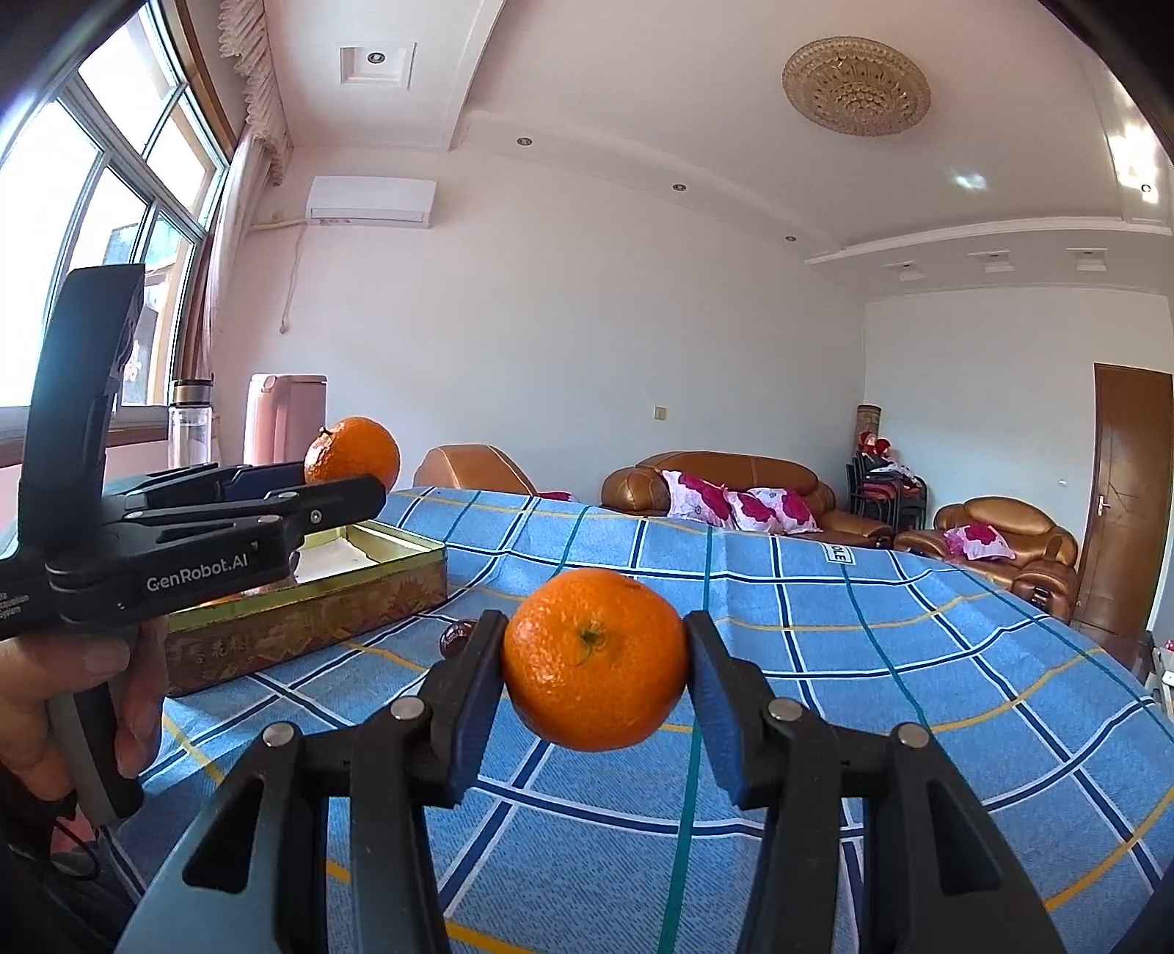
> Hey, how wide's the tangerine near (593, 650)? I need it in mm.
About 43 millimeters.
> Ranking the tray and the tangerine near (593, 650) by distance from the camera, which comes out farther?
The tray.
